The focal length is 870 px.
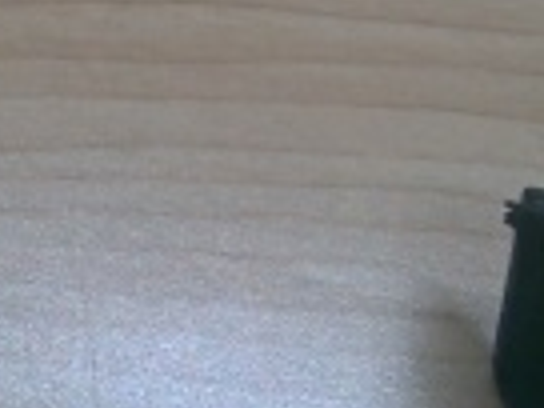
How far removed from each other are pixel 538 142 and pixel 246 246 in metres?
0.044

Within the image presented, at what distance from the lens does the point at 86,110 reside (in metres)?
0.119

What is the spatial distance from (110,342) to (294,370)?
0.88 inches

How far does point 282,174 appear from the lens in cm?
12.0

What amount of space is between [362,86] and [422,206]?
2.0cm

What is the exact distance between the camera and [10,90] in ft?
0.386

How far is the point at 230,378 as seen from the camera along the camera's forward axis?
10.6 cm

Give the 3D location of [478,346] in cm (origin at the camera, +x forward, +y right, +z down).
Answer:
(11.4, 2.4, 1.7)

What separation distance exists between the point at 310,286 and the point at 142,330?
0.022m

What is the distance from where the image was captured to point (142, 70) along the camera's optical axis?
12.3cm

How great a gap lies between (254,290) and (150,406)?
0.020 meters

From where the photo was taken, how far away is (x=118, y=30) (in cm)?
12.6

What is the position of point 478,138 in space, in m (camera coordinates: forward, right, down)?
(0.128, 0.027, -0.009)

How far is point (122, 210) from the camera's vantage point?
0.113m

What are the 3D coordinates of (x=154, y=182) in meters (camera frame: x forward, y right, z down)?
(0.116, -0.016, -0.003)

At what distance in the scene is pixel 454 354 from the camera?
11.3cm

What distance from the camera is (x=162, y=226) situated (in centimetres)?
11.3

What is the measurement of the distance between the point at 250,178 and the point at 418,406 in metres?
0.035
